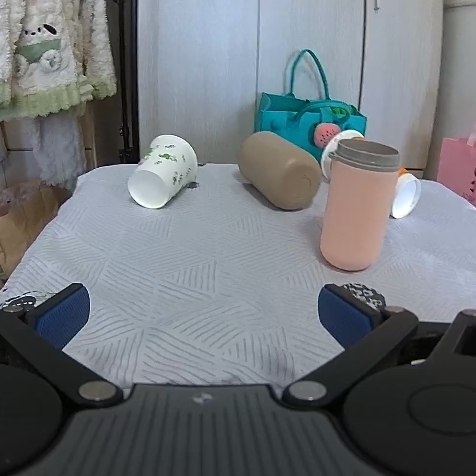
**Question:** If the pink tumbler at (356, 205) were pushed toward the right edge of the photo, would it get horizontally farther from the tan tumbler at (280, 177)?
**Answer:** yes

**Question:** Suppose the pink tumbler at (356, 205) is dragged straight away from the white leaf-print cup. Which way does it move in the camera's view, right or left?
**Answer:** right

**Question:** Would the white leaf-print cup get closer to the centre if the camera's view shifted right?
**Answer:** no

